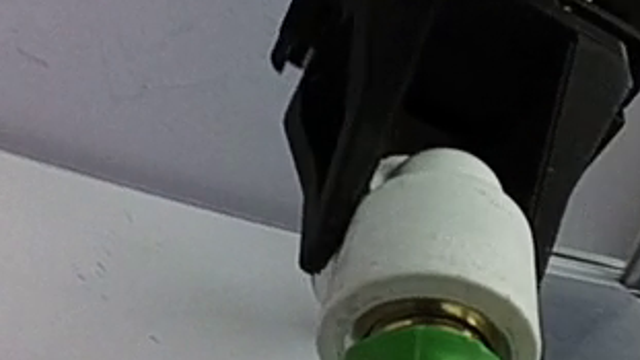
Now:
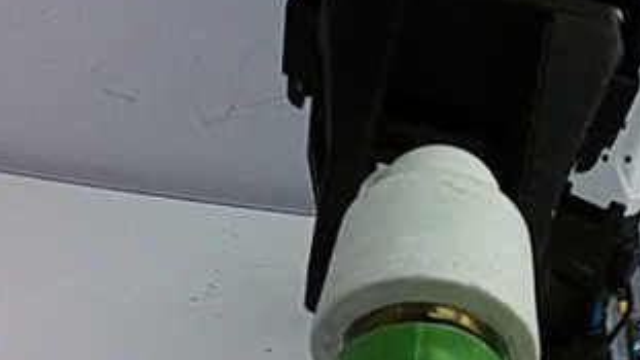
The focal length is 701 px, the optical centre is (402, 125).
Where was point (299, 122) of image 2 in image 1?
[209, 113]
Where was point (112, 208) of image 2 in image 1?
[8, 172]
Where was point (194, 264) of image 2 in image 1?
[85, 240]
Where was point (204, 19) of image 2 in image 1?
out of view
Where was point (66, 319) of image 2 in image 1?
out of view
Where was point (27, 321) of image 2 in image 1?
out of view
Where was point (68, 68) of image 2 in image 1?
out of view
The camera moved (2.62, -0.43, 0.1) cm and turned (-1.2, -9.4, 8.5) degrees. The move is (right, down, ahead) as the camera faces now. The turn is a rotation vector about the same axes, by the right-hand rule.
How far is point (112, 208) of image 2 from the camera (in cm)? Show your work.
Same point in image 1: (8, 172)
Lens distortion: too large to triangulate
Depth by eye ≈ 74.4 cm
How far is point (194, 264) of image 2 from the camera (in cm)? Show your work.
Same point in image 1: (85, 240)
Lens distortion: too large to triangulate
Depth by eye ≈ 67.7 cm
